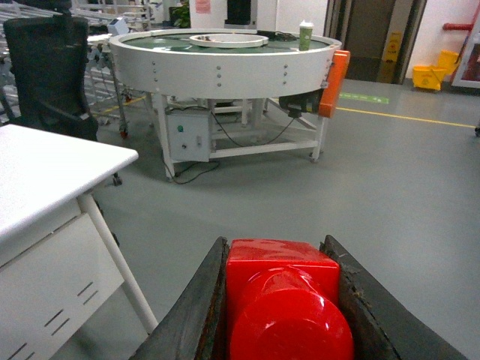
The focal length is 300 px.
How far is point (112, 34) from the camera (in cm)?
273.5
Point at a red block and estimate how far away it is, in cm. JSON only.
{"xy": [289, 304], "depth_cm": 6.4}
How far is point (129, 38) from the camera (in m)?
2.234
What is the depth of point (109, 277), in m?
0.879
